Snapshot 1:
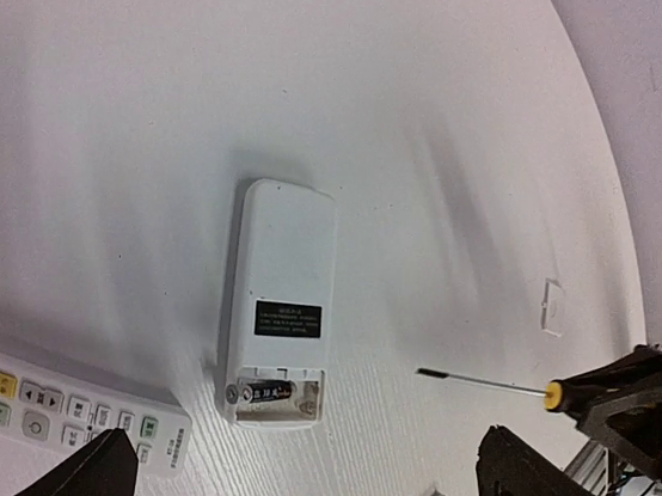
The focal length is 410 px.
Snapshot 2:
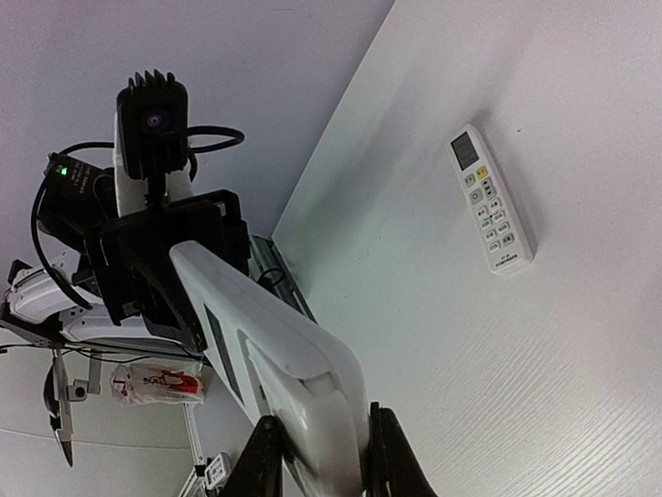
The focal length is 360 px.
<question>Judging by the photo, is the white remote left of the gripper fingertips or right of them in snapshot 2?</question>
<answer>Right</answer>
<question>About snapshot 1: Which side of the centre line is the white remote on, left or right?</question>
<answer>Left</answer>
